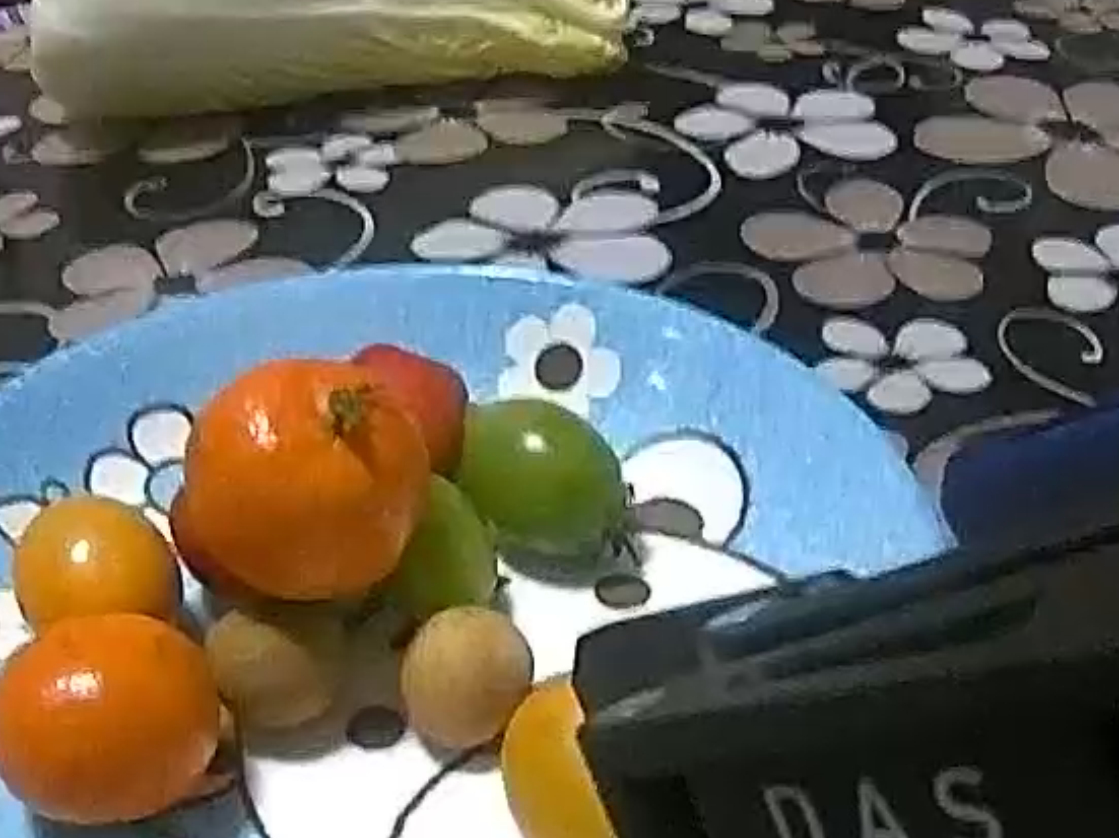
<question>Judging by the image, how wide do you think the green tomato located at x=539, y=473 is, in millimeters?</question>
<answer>33 mm, roughly.</answer>
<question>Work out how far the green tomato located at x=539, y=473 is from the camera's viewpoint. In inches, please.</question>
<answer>It's roughly 11.5 in from the lens.</answer>
